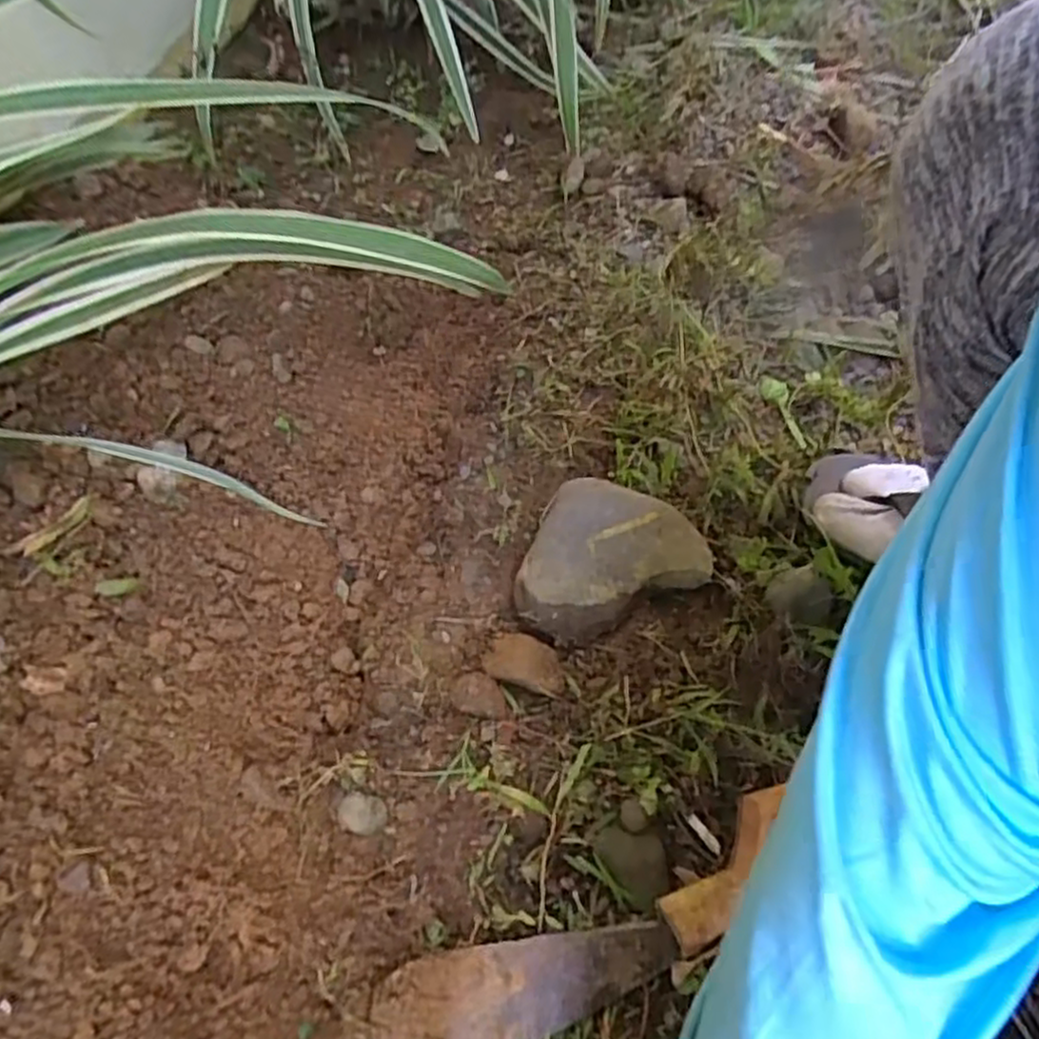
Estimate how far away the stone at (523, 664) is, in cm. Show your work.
Opposite edges: (484, 655), (564, 681)
Real size ≈ 5.6 cm
Size in pixels = √((564 - 484)² + (681 - 655)²) = 84 px
Focal length ≈ 760 px
Depth = focal length × real size / size in pixels = 760 × 5.6 / 84 = 50.7 cm
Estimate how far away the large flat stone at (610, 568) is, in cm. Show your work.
Opposite edges: (517, 569), (713, 568)
Real size ≈ 14.1 cm
Size in pixels = √((713 - 517)² + (569 - 568)²) = 196 px
Depth = focal length × real size / size in pixels = 760 × 14.1 / 196 = 54.7 cm
